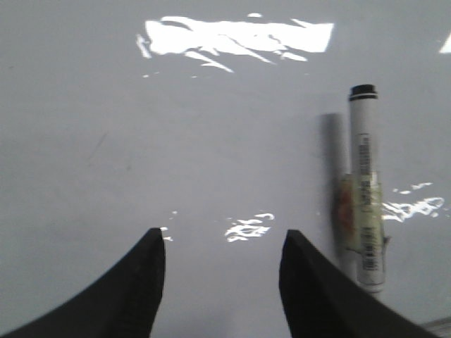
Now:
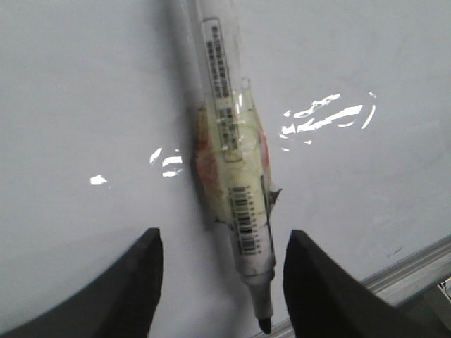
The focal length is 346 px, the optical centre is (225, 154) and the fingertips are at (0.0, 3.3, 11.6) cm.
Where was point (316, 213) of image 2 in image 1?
[411, 261]
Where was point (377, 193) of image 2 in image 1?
out of view
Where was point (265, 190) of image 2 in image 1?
[382, 233]
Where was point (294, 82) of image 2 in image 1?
[401, 171]
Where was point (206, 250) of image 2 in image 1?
[337, 267]
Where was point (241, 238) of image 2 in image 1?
[365, 259]
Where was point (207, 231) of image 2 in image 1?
[337, 258]
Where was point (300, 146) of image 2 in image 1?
[402, 213]
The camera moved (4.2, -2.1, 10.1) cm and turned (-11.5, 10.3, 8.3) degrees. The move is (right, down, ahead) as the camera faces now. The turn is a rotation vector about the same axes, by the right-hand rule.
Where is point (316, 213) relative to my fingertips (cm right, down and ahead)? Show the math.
Match in image 1: (411, 261)
Lens distortion: small
Without the rotation = (411, 261) rotated by (11.5, -10.3, -8.3) degrees = (340, 163)
Shift in y = 163 - 213 = -50 px
Pixels from centre = 163 - 154 = 9 px
Depth = (focal length * move down - pixels from centre * move ahead) / shift = (346 * (-2.1) - 9 * 10.1) / (-50) = (-726.6 - 90.9) / (-50) = -817.5 / (-50) = 16.4 cm
Right of the camera = (x - centre x) * depth / focal length = (316 - 225) * 16.4 / 346 = 4.3 cm
Down from the camera = (y - centre y) * depth / focal length = (213 - 154) * 16.4 / 346 = 2.8 cm
From the fingertips = (right, down, depth) - fingertips = (4.3, 2.8, 16.4) - (0.0, 3.3, 11.6) = (4.3, -0.5, 4.8) cm
Between the fingers? no
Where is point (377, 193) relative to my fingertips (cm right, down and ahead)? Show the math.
Match in image 1: out of view, so can't triangulate
Depth by eye: about 17.7 cm
Right of the camera = (x - centre x) * depth / focal length = (377 - 225) * 17.7 / 346 = 7.8 cm
Down from the camera = (y - centre y) * depth / focal length = (193 - 154) * 17.7 / 346 = 2.0 cm
From the fingertips = (right, down, depth) - fingertips = (7.8, 2.0, 17.7) - (0.0, 3.3, 11.6) = (7.8, -1.3, 6.1) cm
Between the fingers? no
